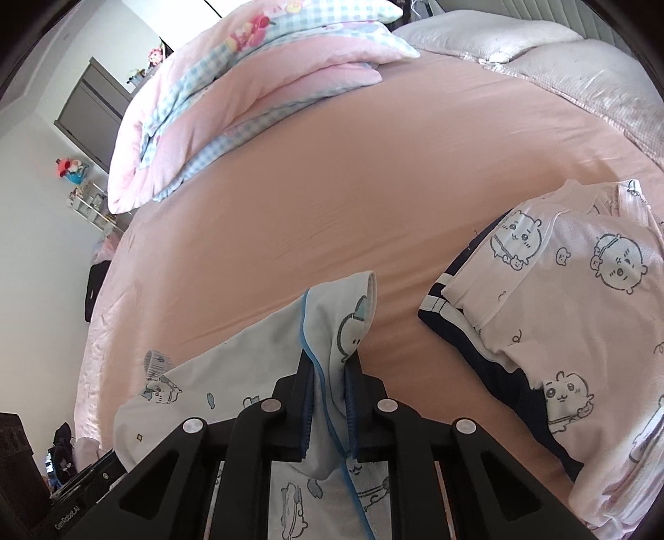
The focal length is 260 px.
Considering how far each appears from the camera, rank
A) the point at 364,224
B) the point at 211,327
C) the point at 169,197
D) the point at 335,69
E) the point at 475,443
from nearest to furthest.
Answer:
the point at 475,443 < the point at 364,224 < the point at 211,327 < the point at 335,69 < the point at 169,197

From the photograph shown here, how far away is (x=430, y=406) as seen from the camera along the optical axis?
132 mm

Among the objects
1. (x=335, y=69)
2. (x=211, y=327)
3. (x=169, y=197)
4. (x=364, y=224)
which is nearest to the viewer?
(x=364, y=224)

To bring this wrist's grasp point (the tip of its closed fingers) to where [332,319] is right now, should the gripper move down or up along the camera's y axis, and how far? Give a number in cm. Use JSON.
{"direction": "up", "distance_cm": 2.4}

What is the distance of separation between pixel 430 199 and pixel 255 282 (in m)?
0.189

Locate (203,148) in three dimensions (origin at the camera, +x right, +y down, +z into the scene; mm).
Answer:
(-360, -390, 567)

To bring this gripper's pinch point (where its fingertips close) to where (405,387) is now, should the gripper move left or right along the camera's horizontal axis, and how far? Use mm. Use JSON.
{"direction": "right", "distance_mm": 44}

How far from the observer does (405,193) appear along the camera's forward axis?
0.720 feet

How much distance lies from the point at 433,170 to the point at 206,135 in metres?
0.534

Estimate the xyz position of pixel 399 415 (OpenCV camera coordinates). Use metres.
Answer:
(0.020, 0.038, 0.068)

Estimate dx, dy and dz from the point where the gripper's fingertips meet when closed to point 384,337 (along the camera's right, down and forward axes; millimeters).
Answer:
(34, -3, 38)

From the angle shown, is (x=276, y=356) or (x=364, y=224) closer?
(x=276, y=356)

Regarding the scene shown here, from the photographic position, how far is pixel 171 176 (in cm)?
54.9

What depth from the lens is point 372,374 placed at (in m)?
0.159

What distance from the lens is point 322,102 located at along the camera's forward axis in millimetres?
463

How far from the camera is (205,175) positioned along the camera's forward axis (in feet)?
1.937

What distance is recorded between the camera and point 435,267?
0.564 feet

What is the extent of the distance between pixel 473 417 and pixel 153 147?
33.44 inches

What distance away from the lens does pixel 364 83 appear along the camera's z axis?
0.405 metres

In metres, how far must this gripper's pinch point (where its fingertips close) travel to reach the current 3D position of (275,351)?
0.034

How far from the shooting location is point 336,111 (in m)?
0.398

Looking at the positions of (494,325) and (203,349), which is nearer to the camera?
(494,325)

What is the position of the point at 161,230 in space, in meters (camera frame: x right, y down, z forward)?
(-0.458, -0.155, 0.562)

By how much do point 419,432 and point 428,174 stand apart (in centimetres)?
22.7

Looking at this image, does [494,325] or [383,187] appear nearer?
[494,325]

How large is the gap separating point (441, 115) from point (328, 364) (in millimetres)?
335

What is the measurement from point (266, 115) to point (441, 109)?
0.420 meters
